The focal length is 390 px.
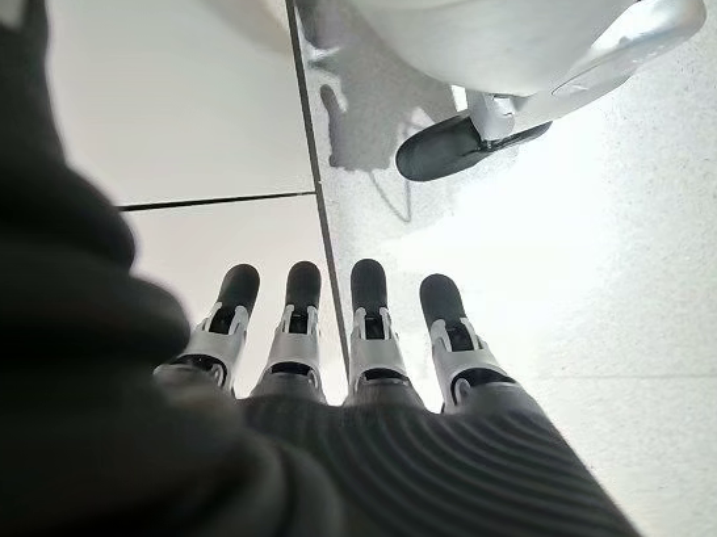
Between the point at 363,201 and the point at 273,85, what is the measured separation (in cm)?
21.9

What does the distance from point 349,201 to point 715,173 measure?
41.7 centimetres

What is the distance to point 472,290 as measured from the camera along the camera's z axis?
0.58 metres

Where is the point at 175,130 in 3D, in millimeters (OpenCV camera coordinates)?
(-122, -92, 252)

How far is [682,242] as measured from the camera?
0.51 metres

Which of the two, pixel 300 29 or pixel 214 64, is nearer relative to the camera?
pixel 214 64

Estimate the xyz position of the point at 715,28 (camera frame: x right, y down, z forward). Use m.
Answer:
(0.373, -0.253, 0.461)

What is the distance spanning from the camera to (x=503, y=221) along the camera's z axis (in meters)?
0.55

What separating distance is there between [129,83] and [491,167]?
44.7cm

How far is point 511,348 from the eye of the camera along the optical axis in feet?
1.91

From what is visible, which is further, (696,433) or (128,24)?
(696,433)

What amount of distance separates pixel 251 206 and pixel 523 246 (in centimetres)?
37.5

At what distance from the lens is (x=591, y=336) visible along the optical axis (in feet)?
1.81

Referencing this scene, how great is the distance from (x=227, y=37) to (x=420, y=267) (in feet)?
1.25

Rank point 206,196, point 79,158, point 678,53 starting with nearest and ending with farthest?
point 79,158, point 206,196, point 678,53

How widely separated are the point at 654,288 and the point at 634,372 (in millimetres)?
111

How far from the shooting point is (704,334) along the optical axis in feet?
1.70

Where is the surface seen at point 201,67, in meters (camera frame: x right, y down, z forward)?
(-0.119, -0.152, 0.290)

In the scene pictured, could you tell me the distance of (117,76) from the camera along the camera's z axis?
0.684 feet

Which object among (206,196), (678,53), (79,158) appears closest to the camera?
(79,158)

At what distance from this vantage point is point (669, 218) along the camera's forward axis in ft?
1.66

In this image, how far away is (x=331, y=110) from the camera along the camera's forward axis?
573 mm

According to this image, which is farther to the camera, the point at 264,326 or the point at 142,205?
the point at 264,326
